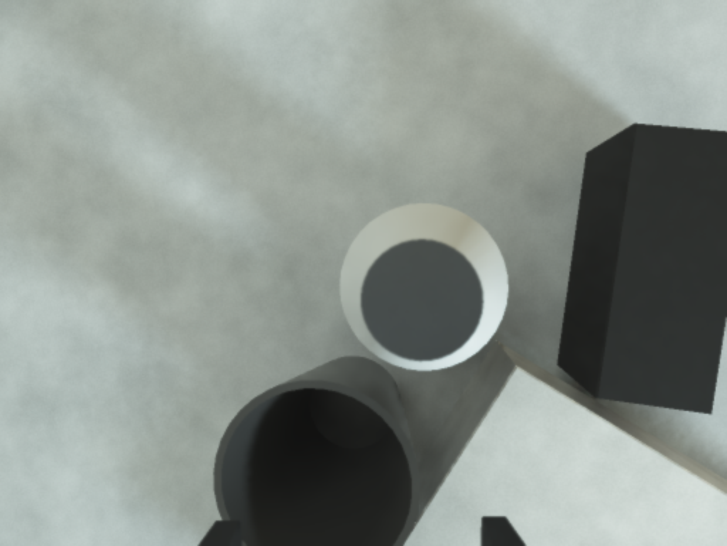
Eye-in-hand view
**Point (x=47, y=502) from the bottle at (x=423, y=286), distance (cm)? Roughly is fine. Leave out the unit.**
31

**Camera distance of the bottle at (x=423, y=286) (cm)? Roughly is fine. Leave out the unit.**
13

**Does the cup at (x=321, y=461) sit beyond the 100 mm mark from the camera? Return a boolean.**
true

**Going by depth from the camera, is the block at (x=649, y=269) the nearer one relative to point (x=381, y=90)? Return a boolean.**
true

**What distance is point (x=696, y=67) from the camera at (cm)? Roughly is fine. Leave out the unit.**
27

